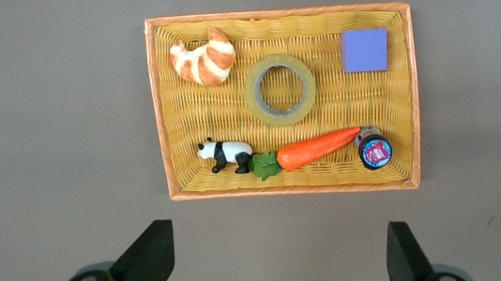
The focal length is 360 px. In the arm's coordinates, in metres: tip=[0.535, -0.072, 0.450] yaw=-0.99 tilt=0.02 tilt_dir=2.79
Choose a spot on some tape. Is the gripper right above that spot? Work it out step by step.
Tape: at (280, 118)
Going straight down, the gripper lands at: (301, 119)
Gap right in the picture ≈ -0.034 m
Gap up in the picture ≈ 0.002 m
Picture right, in the arm's axes = (cos(yaw), sin(yaw)) = (cos(-0.99), sin(-0.99)) = (0.549, -0.836)
Picture up, in the arm's axes = (-sin(yaw), cos(yaw)) = (0.836, 0.549)
Move = gap right * picture right + gap up * picture up = -0.034 * (0.549, -0.836) + 0.002 * (0.836, 0.549) = (-0.017, 0.030) m
New position = tip + move = (0.535, -0.072) + (-0.017, 0.030) = (0.518, -0.042) m
Length of the move = sqrt((-0.017)^2 + 0.030^2) = 0.034 m
Lined up (within 0.02 m)? 0.034 >= 0.02, so no
